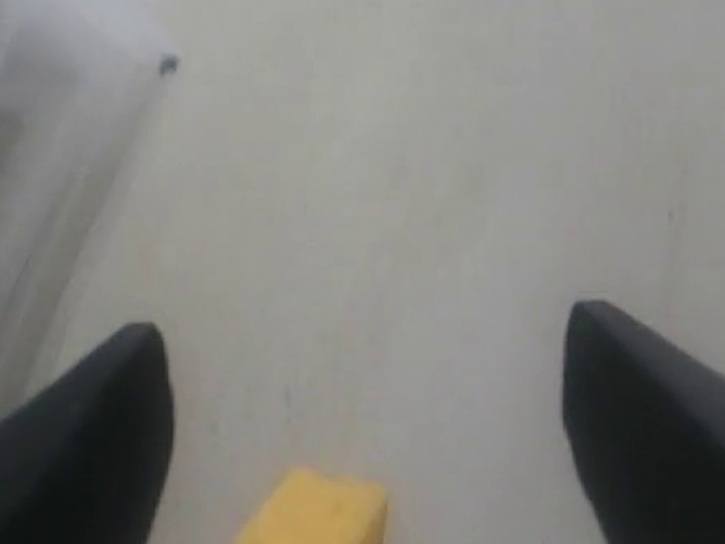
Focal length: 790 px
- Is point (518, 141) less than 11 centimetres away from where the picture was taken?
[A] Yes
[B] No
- [B]
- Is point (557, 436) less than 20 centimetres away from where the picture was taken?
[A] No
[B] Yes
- [B]
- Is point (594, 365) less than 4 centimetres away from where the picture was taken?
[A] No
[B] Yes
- [A]
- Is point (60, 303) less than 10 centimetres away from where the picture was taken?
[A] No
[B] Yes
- [A]
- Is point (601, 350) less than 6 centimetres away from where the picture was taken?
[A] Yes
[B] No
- [B]
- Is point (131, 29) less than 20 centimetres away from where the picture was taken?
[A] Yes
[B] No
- [B]
